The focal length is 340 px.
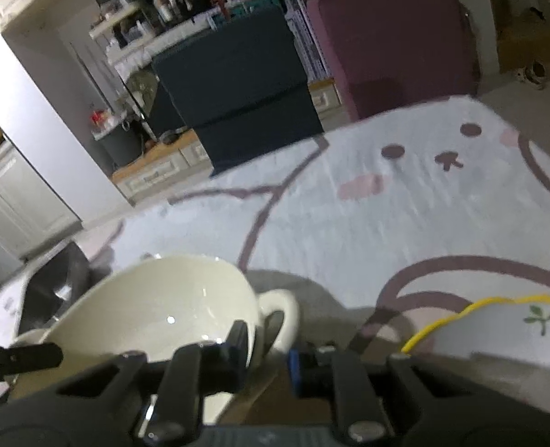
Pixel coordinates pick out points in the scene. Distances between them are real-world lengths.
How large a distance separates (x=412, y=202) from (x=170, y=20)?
181.0 centimetres

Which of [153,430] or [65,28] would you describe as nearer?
[153,430]

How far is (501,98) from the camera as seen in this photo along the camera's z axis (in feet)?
4.987

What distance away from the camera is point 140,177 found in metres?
2.044

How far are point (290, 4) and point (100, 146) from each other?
1.437 metres

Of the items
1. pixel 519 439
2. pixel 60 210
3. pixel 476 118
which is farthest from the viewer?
pixel 60 210

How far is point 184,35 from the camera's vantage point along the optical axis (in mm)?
1586

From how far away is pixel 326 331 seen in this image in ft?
0.771

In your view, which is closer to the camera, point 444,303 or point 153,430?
point 153,430

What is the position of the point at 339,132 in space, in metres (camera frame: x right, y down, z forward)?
(0.080, -0.115, 0.412)

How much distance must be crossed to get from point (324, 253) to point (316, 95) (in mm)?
1690

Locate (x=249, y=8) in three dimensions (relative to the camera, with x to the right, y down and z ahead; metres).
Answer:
(-0.124, -1.120, 1.508)

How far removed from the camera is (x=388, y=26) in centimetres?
136.7

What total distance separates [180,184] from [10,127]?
1207 mm

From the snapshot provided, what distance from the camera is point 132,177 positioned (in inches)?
79.66

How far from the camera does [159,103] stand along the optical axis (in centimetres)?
186.2

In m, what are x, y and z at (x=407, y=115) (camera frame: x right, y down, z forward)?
(0.164, -0.137, 0.386)

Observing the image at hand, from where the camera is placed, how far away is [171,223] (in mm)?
409

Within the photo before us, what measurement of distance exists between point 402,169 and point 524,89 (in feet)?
6.464

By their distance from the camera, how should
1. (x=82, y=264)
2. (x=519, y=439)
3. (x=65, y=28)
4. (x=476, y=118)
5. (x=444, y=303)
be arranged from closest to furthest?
(x=519, y=439) → (x=444, y=303) → (x=476, y=118) → (x=82, y=264) → (x=65, y=28)

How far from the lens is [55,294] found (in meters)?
0.408

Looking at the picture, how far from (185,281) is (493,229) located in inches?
9.49

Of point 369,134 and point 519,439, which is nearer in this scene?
point 519,439
